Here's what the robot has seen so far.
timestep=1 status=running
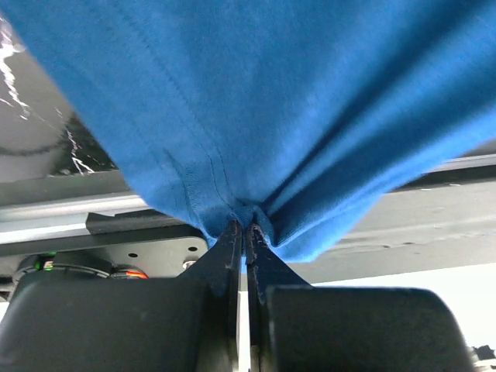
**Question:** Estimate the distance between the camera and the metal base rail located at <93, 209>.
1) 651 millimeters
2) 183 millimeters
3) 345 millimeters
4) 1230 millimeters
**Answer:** 2

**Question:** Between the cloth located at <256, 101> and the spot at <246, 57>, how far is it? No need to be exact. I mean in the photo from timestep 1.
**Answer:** 18 millimeters

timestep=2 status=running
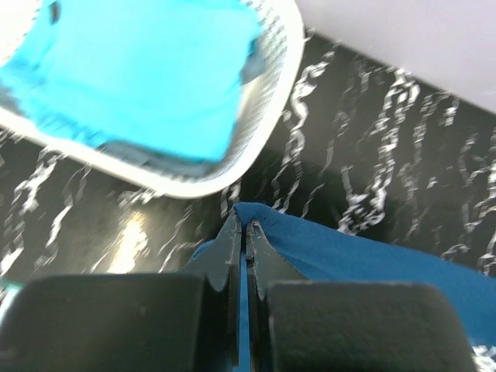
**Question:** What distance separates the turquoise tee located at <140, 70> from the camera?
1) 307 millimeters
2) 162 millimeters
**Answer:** 1

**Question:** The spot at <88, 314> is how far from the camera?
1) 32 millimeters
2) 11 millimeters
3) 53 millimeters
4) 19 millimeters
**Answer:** 1

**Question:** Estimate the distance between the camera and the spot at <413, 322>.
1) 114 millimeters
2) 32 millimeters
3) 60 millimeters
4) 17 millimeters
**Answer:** 2

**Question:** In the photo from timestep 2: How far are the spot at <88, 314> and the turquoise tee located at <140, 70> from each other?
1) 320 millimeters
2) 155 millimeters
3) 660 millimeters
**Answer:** 1

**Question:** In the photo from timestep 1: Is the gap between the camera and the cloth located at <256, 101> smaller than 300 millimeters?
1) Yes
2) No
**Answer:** 1

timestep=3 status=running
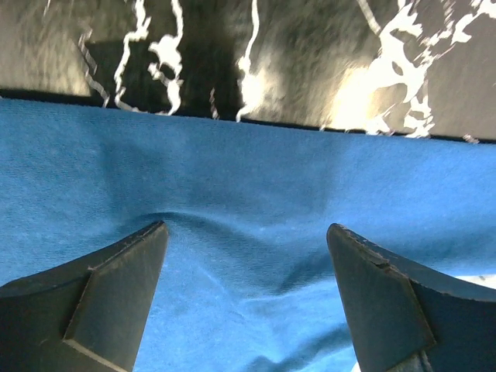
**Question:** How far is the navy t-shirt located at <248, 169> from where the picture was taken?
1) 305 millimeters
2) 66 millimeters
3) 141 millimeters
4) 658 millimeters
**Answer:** 3

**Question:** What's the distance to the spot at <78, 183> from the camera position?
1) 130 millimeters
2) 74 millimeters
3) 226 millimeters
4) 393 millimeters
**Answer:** 1

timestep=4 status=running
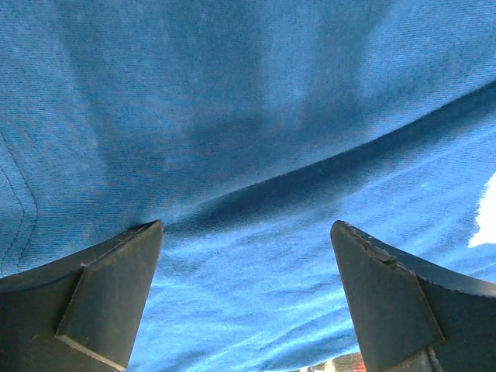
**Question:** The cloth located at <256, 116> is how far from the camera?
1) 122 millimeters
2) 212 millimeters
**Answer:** 1

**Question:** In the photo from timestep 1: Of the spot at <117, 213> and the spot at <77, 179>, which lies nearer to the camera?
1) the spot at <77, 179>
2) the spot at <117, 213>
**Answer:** 1

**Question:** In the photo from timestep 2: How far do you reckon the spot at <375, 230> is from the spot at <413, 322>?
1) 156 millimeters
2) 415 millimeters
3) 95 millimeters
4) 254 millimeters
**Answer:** 2

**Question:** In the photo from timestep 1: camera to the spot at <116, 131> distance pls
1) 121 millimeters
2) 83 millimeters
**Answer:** 1

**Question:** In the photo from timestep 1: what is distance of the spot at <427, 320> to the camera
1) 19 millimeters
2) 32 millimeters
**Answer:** 2

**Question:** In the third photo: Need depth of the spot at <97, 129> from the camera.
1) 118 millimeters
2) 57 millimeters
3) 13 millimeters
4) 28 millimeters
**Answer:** 1

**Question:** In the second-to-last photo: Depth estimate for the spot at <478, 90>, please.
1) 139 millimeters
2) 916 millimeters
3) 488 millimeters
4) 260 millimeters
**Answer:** 1

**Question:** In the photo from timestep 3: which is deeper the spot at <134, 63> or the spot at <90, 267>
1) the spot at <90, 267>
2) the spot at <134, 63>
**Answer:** 2

